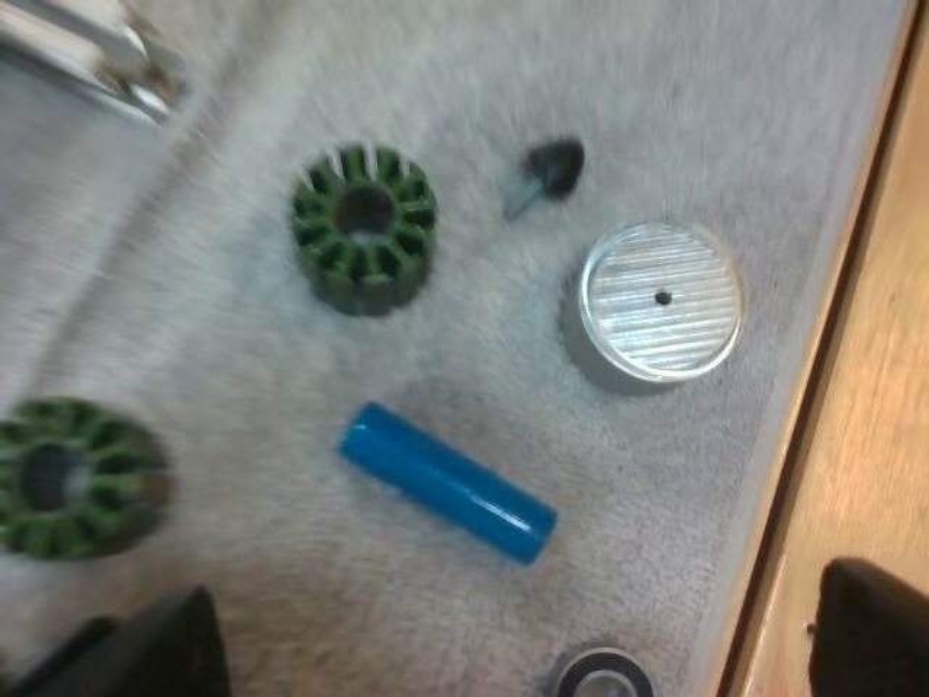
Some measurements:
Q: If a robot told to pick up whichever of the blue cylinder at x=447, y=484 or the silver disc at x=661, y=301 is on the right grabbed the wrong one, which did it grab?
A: the blue cylinder
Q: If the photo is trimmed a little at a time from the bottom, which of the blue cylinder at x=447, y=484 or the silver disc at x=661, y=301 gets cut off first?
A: the blue cylinder
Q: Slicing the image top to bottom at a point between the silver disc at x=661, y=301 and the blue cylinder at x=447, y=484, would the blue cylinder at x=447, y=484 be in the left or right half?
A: left
